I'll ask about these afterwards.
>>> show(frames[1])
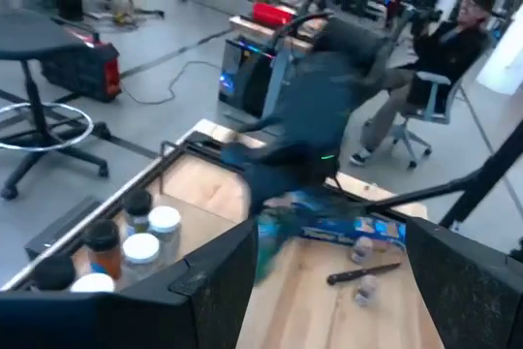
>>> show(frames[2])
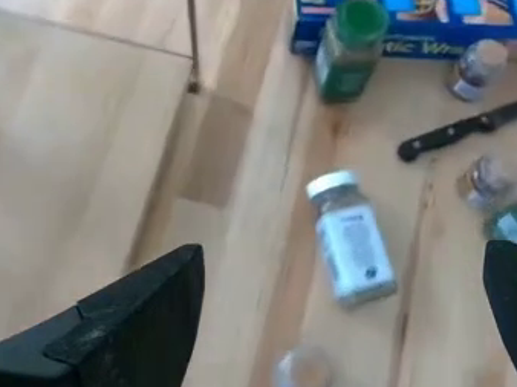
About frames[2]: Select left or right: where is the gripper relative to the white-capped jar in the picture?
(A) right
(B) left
B
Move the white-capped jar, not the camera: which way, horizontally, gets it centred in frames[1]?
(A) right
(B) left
A
